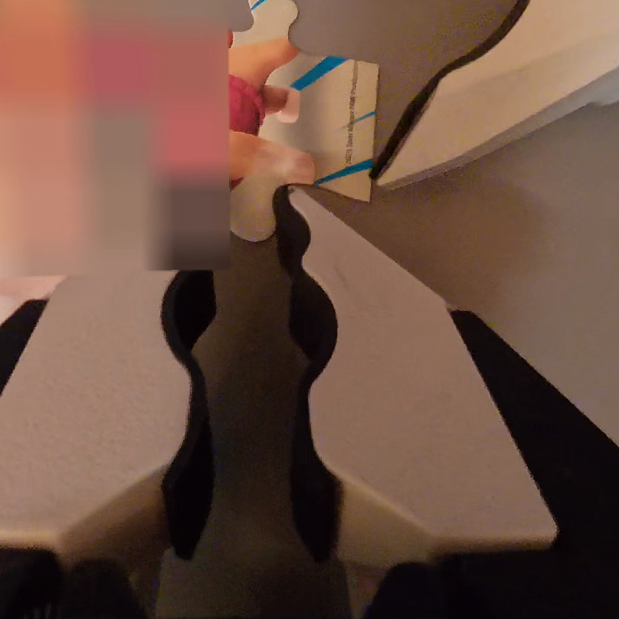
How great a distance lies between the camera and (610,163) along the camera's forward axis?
0.608 ft

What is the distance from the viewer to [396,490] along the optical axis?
72 mm

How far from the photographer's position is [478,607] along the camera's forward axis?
65 mm

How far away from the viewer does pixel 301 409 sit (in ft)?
0.267

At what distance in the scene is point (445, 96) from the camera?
0.400 feet

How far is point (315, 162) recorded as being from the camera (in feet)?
0.518

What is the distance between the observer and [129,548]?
0.226ft

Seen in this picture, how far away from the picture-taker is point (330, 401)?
0.082 metres

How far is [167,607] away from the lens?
137 millimetres
